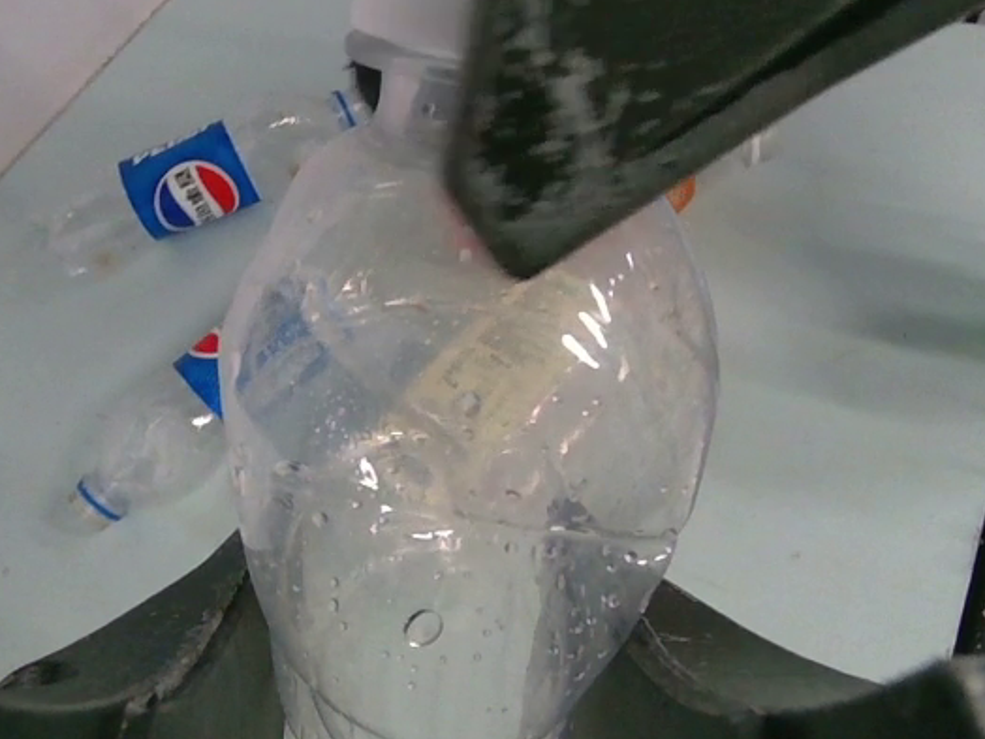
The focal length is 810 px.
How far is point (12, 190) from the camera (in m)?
0.632
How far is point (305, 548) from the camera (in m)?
0.080
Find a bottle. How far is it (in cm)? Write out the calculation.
Pixel: (220, 170)
Edge pixels: (188, 137), (223, 214)
Size in pixels = √((223 − 188)² + (214 − 137)²) = 85 px
Actual size ≈ 5.2 cm
Depth = focal length × actual size / size in pixels = 810 × 5.2 / 85 = 49.6 cm
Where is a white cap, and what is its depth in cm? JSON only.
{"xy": [408, 14], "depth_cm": 7.2}
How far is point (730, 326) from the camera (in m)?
0.446
